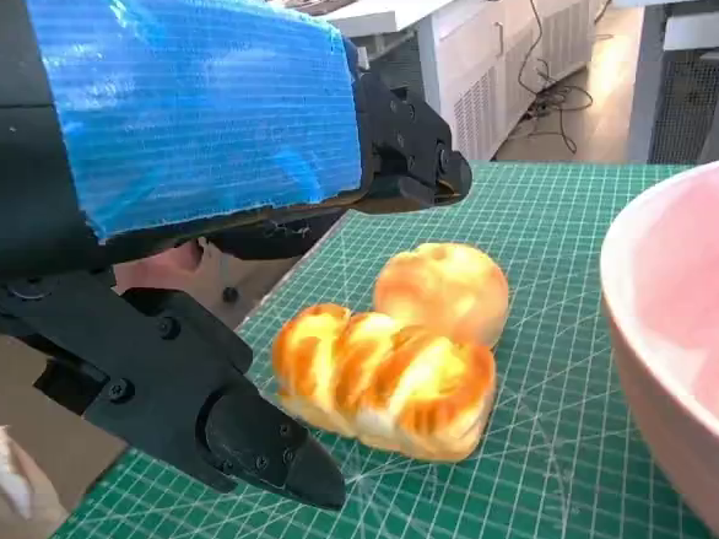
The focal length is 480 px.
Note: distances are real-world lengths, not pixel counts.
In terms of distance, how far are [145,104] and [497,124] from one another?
211.4 centimetres

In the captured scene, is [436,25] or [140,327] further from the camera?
[436,25]

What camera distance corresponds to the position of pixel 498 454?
215mm

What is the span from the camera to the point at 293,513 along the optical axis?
0.208m

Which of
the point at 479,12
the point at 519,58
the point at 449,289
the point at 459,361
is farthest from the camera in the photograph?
the point at 519,58

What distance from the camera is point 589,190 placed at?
15.53 inches

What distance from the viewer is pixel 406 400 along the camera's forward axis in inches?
7.43

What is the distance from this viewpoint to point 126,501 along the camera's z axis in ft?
0.748

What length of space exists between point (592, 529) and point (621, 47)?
363.8 centimetres

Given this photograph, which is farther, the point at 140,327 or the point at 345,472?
the point at 345,472

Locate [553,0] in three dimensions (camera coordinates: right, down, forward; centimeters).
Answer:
(94.6, -130.7, 234.7)

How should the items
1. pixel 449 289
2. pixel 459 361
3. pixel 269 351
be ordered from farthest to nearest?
pixel 269 351 → pixel 449 289 → pixel 459 361

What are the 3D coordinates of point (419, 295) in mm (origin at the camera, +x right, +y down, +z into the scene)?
(30, 13, 243)

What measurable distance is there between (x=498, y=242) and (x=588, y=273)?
0.068 meters

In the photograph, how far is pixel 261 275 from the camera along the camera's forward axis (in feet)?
5.457

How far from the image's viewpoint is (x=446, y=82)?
1.502 m

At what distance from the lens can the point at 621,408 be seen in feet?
0.733

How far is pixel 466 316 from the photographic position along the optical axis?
0.236m

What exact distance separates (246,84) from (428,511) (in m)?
0.189

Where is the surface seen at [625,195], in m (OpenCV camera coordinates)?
(0.209, -0.058, 0.377)

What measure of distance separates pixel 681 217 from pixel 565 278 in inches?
4.25

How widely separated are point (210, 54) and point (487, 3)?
1.948 metres
